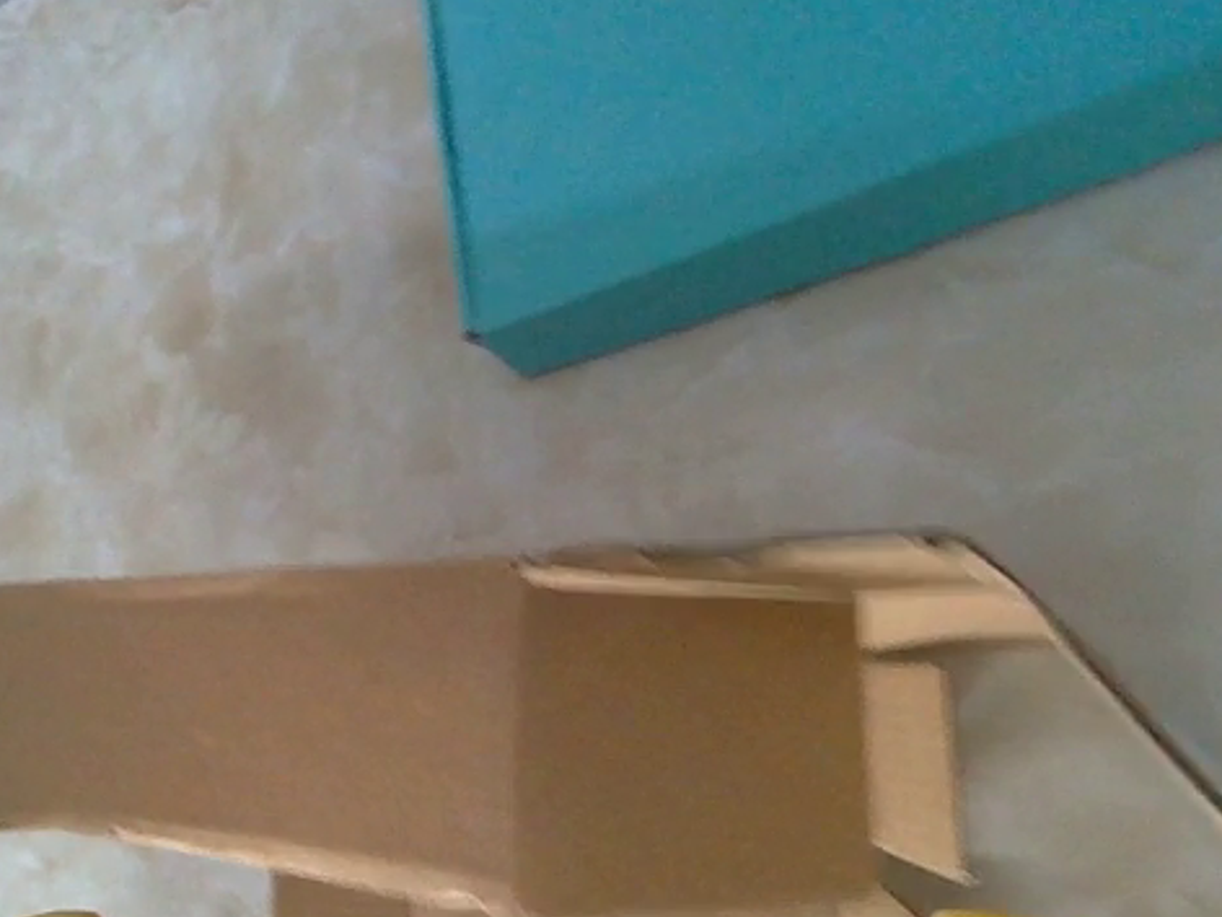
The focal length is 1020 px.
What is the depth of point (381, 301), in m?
0.359
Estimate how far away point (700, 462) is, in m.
0.287
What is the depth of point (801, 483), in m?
0.270
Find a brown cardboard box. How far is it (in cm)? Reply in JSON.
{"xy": [645, 736], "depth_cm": 14.5}
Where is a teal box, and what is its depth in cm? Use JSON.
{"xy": [692, 133], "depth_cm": 25.9}
